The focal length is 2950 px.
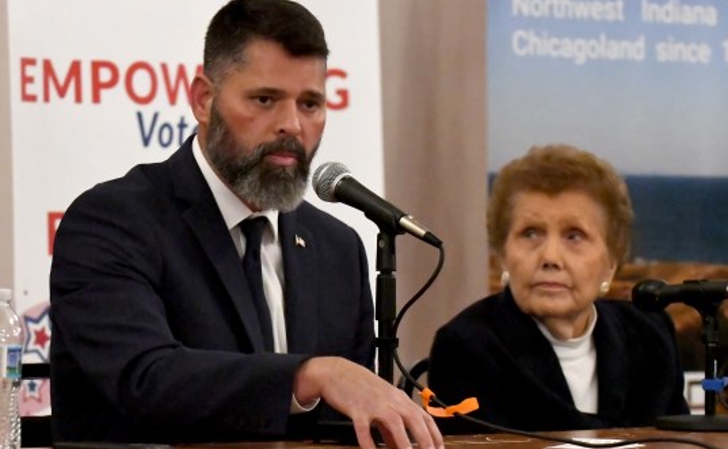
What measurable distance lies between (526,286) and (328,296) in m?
1.03

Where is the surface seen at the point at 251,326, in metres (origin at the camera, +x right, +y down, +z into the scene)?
(-0.23, 0.20, 5.94)

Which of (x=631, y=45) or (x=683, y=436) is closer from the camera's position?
(x=683, y=436)

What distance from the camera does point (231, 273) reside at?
5966mm

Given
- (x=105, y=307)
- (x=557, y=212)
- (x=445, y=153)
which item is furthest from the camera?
(x=445, y=153)

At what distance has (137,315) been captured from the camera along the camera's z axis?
5.45 meters

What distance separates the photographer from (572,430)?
6.72m

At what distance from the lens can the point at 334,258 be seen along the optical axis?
6.70 meters

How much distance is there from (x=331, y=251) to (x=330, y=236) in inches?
3.2

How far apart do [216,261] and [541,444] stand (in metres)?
0.85

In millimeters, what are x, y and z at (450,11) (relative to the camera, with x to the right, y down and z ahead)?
(294, -721, 9992)

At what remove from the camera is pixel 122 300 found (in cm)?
551

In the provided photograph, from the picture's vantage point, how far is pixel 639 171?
1048 centimetres

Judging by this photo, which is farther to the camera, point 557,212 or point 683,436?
point 557,212

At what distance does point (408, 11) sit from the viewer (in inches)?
391

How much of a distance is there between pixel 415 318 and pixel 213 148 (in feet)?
12.6

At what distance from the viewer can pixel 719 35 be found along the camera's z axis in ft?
34.4

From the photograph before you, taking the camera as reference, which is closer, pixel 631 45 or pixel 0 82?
pixel 0 82

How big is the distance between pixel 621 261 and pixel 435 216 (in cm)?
216

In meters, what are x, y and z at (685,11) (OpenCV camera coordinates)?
(1.13, -0.75, 10.39)

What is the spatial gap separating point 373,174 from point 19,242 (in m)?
1.20

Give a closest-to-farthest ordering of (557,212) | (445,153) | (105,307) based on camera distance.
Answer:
(105,307)
(557,212)
(445,153)

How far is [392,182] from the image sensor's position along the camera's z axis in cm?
991
